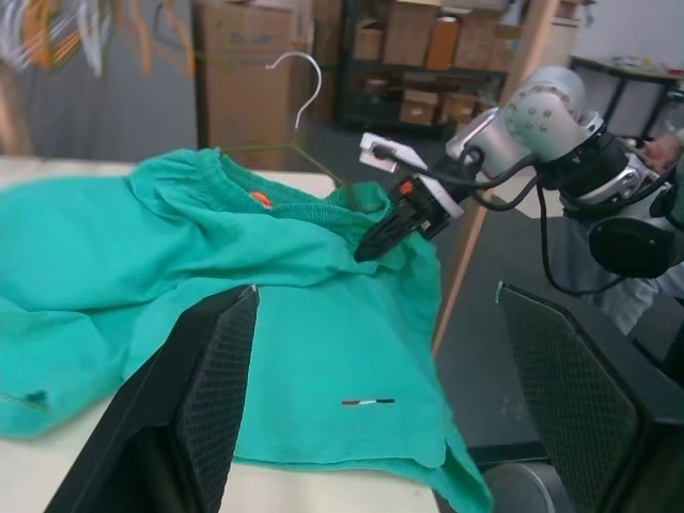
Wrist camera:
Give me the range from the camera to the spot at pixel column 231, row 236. About 37.9 cm.
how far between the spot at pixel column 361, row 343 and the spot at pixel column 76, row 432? About 19.4 cm.
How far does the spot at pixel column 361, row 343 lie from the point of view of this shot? About 33.2 cm.
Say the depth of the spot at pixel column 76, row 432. About 23.8 cm.
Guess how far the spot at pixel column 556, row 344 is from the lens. About 7.9 cm.
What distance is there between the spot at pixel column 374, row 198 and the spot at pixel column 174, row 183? About 20.6 cm.
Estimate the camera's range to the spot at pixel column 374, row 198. About 46.2 cm.
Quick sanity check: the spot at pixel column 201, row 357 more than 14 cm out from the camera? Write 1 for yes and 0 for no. 0
